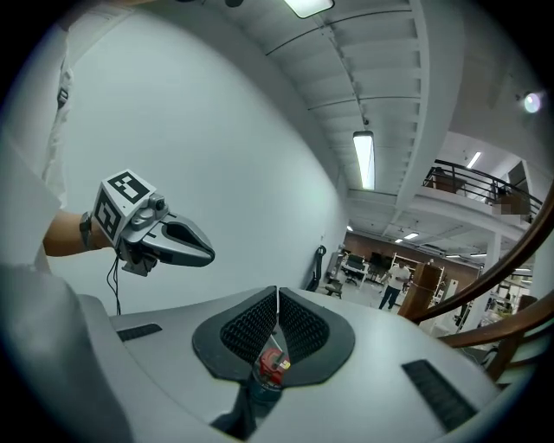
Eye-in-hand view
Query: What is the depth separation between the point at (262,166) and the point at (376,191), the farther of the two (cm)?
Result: 149.1 cm.
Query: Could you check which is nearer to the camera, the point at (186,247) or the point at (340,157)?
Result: The point at (186,247).
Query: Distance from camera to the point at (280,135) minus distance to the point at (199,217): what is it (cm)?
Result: 28.1 cm.
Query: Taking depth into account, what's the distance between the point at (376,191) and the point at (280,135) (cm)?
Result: 255.9 cm.
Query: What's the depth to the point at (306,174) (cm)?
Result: 136.4 cm.
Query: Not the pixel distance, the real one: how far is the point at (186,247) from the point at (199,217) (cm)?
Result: 60.4 cm.
